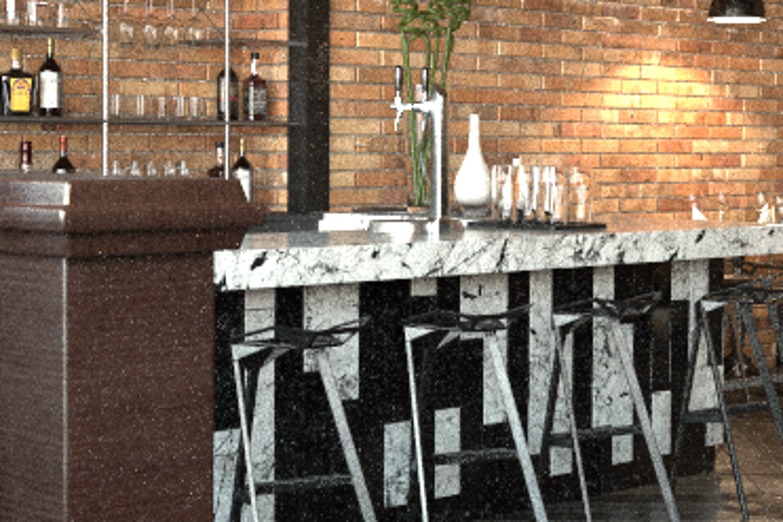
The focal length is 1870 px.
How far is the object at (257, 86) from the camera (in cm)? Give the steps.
Opposite edges: (255, 52), (255, 121)
True size ≈ 28.1 cm
Apparent size = 121 - 52 = 69 px
Distance from the camera = focal length · true size / apparent size = 1870 · 28.1 / 69 = 761.6 cm
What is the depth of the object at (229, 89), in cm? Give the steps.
Opposite edges: (229, 64), (229, 120)
True size ≈ 22.3 cm
Apparent size = 120 - 64 = 56 px
Distance from the camera = focal length · true size / apparent size = 1870 · 22.3 / 56 = 744.7 cm
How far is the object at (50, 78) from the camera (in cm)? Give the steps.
Opposite edges: (51, 40), (53, 117)
True size ≈ 28.4 cm
Apparent size = √((53 - 51)² + (117 - 40)²) = 77 px
Distance from the camera = focal length · true size / apparent size = 1870 · 28.4 / 77 = 689.7 cm
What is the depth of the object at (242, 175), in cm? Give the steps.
Opposite edges: (240, 147), (246, 203)
True size ≈ 22.9 cm
Apparent size = √((246 - 240)² + (203 - 147)²) = 56 px
Distance from the camera = focal length · true size / apparent size = 1870 · 22.9 / 56 = 764.7 cm
